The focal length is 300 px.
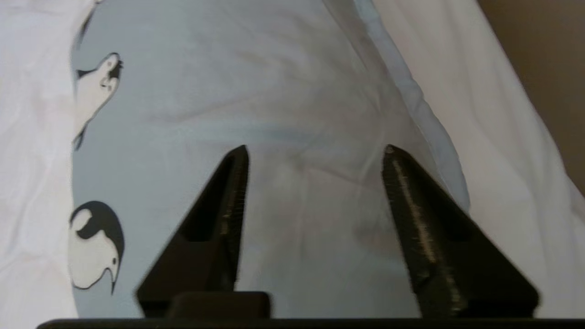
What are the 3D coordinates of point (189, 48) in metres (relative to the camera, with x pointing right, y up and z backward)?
(-0.071, 0.081, -0.201)

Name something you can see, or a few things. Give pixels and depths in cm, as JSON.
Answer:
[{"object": "pillow", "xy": [273, 92], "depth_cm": 18.0}]

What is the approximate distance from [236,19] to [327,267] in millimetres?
169

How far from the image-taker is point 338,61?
0.632 ft

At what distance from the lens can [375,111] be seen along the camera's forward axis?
0.18 m

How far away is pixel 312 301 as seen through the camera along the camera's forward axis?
14.4 centimetres

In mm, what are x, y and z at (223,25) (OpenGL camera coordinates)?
(-48, 96, -200)

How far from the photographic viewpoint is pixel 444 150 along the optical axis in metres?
0.18

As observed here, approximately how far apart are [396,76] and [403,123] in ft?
0.13

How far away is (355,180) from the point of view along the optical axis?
0.523 feet

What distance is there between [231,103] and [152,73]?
0.249 ft

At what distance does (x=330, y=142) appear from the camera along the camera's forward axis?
16.8 cm

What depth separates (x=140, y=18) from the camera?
23.4 cm

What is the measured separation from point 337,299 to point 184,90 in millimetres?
156

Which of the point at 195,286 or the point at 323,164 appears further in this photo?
the point at 323,164

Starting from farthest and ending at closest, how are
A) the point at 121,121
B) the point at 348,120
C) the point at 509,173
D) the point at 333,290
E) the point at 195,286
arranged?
1. the point at 509,173
2. the point at 121,121
3. the point at 348,120
4. the point at 333,290
5. the point at 195,286

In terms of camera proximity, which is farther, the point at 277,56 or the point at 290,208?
the point at 277,56

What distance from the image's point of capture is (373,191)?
15.6 centimetres
